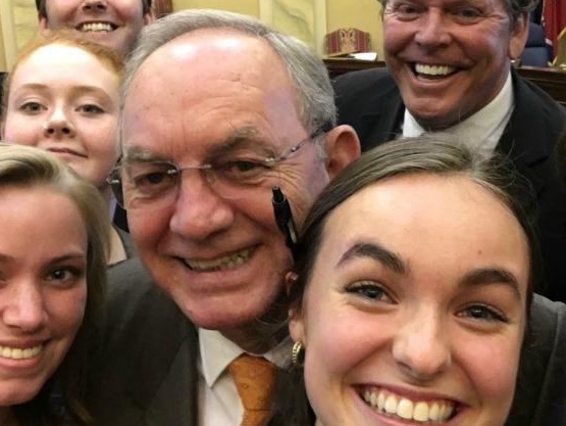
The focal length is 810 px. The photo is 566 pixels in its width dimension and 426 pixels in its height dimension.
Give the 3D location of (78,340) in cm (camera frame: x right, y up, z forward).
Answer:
(-39, -24, 155)

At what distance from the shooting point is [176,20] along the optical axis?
56.9 inches

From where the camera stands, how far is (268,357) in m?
1.43

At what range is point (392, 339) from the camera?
42.0 inches

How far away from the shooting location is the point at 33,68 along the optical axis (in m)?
2.06

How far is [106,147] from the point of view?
206cm

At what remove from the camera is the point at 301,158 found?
139 centimetres

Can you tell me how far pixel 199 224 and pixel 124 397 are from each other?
0.40 meters

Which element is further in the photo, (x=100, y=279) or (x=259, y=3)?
(x=259, y=3)

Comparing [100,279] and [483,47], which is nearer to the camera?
[100,279]

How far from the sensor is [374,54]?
8.26 meters

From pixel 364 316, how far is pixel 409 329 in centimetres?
7

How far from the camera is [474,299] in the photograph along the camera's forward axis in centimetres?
108

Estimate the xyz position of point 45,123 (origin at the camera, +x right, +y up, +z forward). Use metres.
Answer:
(-0.59, 0.22, 2.02)

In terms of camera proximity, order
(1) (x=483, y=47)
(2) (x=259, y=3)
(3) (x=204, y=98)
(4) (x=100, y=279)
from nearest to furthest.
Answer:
(3) (x=204, y=98) < (4) (x=100, y=279) < (1) (x=483, y=47) < (2) (x=259, y=3)

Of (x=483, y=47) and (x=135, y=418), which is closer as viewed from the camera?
(x=135, y=418)

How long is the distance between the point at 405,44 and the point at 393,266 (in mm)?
1343

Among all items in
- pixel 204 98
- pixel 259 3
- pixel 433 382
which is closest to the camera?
pixel 433 382

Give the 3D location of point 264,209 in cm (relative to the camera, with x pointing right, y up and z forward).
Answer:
(-3, 1, 135)

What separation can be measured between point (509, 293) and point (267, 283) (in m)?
0.43

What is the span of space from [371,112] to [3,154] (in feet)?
4.81

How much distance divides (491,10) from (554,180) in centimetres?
48

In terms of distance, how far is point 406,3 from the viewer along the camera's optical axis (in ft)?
7.37
